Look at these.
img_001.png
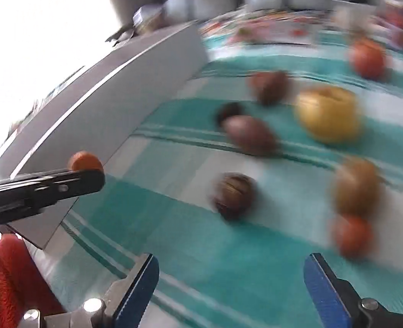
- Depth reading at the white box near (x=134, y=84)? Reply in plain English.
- Depth: 36.2 centimetres.
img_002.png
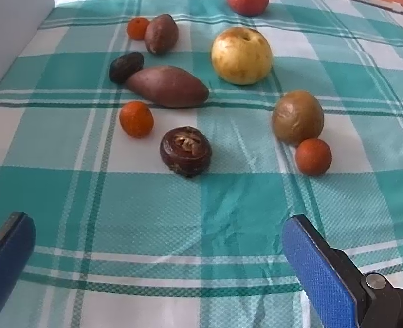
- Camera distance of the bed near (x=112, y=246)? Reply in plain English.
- 20.1 centimetres.
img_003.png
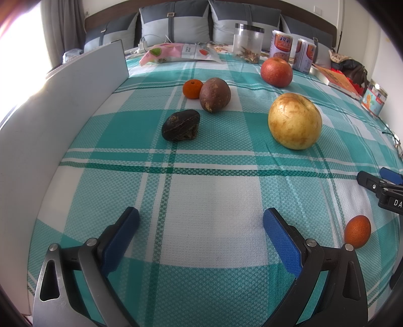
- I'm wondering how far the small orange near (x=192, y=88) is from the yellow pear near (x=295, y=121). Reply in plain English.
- Estimated: 14.2 centimetres.
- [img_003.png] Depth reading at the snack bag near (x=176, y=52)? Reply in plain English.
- Maybe 31.5 centimetres.
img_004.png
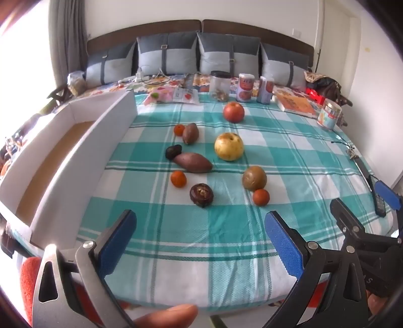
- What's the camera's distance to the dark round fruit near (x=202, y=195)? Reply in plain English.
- I'd estimate 26.1 centimetres.
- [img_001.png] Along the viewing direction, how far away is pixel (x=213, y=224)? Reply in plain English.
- Its depth is about 20.4 centimetres.
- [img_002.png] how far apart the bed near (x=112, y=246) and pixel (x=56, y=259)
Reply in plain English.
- I'd say 4.2 centimetres.
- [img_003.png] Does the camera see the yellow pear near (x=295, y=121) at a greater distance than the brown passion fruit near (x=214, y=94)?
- No.
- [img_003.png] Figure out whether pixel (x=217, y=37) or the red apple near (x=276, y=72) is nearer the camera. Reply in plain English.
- the red apple near (x=276, y=72)
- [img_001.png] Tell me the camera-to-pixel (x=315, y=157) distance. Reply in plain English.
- Depth: 21.4 centimetres.
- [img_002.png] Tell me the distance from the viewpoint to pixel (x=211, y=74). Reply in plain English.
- Its depth is about 32.4 centimetres.
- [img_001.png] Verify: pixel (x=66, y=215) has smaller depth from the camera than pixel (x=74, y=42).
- Yes.
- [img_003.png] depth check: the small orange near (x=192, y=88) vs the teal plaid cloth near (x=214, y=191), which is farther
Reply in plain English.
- The small orange sits farther back.
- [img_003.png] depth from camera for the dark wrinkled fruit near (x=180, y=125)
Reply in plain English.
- Looks like 14.0 centimetres.
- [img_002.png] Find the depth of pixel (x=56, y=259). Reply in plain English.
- About 18.9 centimetres from the camera.
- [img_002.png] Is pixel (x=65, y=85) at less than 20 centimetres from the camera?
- No.
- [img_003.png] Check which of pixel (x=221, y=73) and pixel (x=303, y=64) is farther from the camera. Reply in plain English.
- It would be pixel (x=303, y=64).
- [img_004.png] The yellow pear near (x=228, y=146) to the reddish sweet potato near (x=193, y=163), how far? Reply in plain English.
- approx 8.0 centimetres
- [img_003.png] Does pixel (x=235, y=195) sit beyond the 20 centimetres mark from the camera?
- No.
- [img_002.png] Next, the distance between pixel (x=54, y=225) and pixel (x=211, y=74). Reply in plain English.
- approx 22.6 centimetres
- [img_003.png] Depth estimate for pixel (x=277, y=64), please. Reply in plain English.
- 21.9 centimetres or so.
